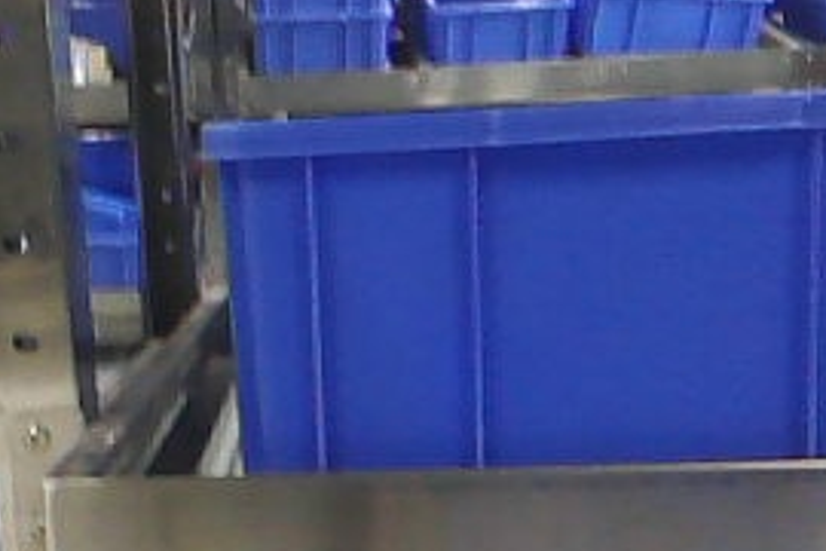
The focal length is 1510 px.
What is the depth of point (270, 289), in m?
0.634
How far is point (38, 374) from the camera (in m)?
0.750
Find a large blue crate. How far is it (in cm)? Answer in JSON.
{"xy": [781, 273], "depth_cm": 62.2}
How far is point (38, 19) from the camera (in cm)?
69.4
